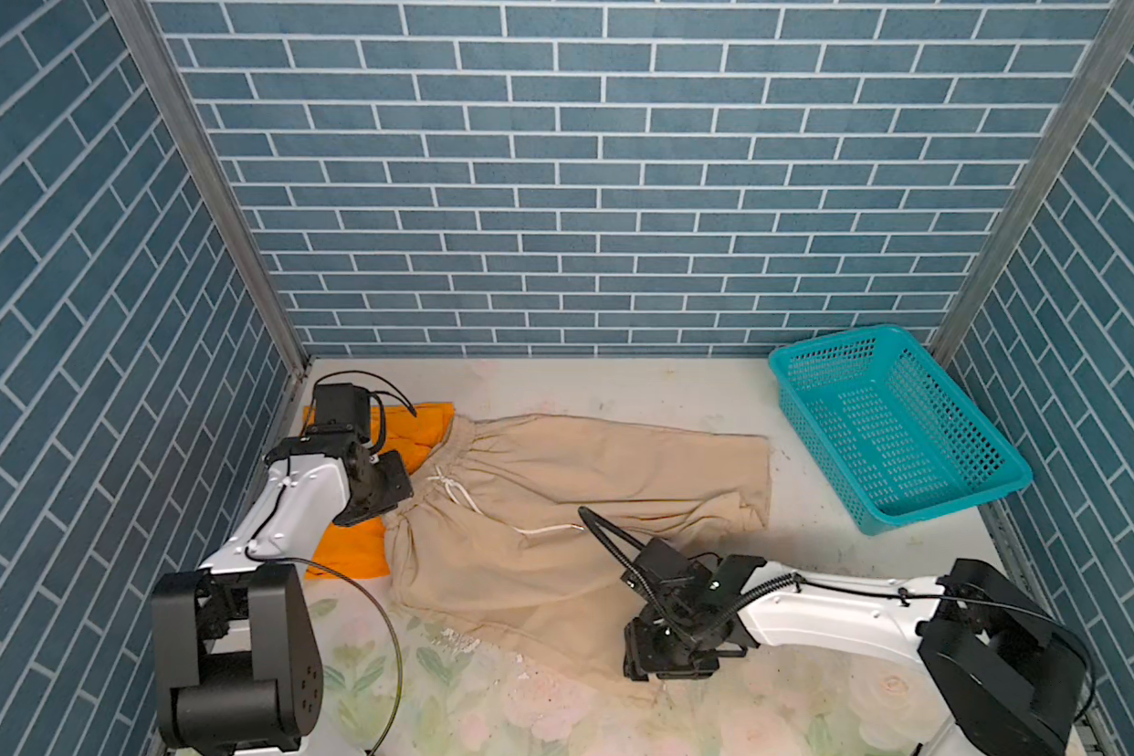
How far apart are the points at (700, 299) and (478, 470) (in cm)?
48.7
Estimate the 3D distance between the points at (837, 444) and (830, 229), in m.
0.351
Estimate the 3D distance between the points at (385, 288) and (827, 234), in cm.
74.5
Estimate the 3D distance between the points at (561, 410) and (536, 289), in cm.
21.7
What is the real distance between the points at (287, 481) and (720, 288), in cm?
80.6
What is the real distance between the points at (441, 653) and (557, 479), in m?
0.312
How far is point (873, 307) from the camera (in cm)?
120.3
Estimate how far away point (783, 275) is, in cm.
114.9
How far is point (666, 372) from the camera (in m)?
1.241
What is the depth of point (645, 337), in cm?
125.8
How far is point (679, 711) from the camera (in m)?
0.845
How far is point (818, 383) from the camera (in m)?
1.184
